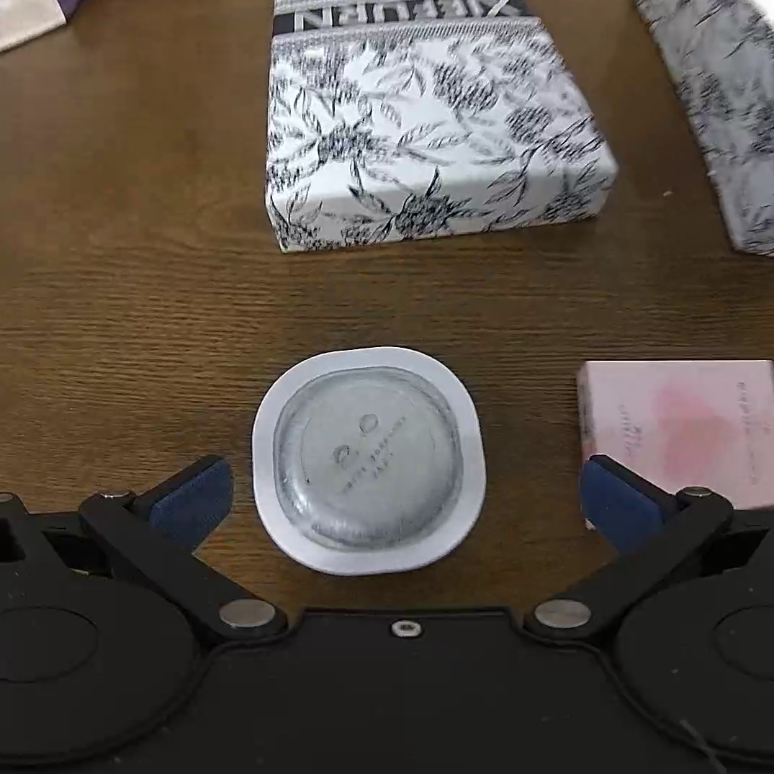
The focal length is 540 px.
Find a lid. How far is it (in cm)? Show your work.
Position in the image: (366, 443)
Edge pixels: (253, 472), (482, 449)
Span in the image = sqrt((482 - 253)**2 + (472 - 449)**2) = 230 px
True span ~ 8.0 cm
Distance = focal length * true span / span in the image = 540 * 8.0 / 230 = 18.8 cm
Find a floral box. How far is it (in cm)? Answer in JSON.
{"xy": [426, 108], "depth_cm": 23.8}
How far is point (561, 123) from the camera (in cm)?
23.6
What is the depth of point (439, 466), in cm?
17.7
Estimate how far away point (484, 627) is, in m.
0.060
